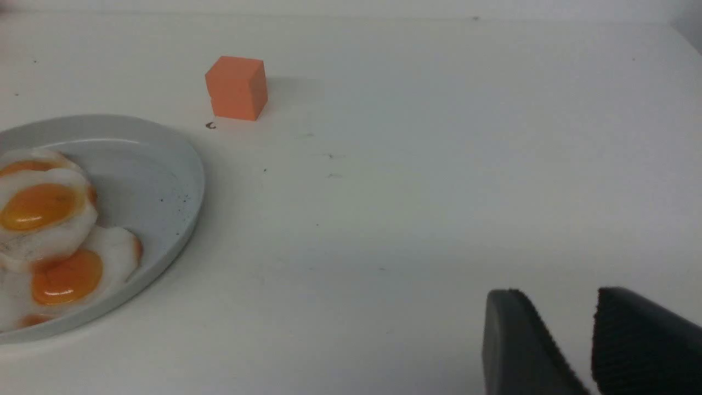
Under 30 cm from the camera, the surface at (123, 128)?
nope
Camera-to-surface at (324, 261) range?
approx. 30.2 cm
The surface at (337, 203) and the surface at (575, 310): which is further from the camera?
the surface at (337, 203)
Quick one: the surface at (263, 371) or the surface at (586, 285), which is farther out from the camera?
the surface at (586, 285)
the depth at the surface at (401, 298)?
approx. 28.3 cm
